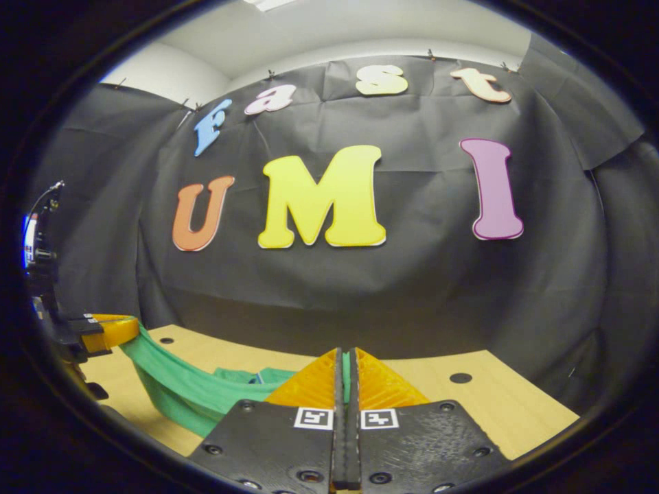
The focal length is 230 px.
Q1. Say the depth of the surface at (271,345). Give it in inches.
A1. Somewhere near 22.9 in.

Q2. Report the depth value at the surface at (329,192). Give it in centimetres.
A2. 56.6 cm, roughly.

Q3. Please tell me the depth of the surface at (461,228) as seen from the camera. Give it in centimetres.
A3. Estimated at 44.5 cm.

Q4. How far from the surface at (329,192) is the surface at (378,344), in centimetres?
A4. It's about 47.4 cm.

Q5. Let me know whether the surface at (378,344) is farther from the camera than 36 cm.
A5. yep

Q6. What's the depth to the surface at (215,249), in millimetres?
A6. Somewhere near 635 mm.

